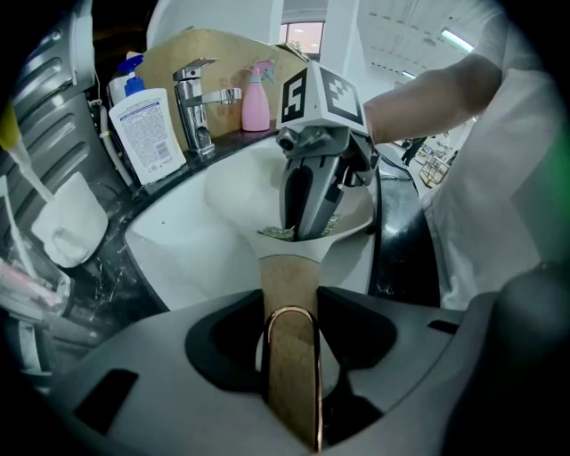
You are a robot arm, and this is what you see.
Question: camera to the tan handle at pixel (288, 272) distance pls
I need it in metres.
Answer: approximately 0.106 m

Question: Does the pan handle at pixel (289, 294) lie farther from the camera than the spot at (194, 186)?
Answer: no

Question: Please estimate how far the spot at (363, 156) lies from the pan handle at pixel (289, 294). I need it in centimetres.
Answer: approximately 14.7 cm

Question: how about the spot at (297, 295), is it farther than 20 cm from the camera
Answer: no

